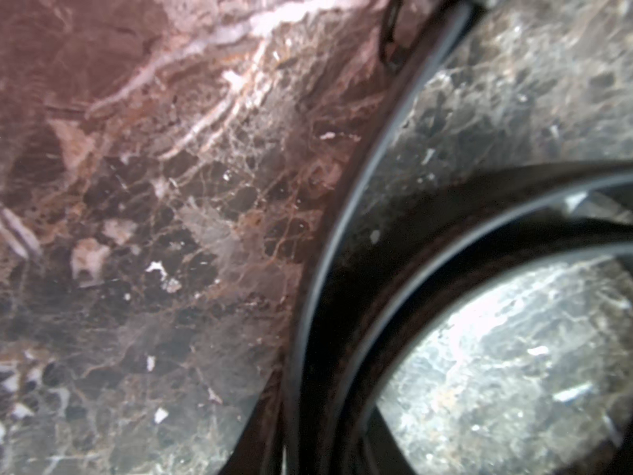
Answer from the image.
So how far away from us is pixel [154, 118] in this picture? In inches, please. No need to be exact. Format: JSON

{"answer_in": 3}

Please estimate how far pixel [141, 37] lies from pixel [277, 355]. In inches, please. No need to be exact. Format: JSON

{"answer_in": 4}

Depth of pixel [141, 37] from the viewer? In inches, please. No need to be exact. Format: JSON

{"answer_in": 3}

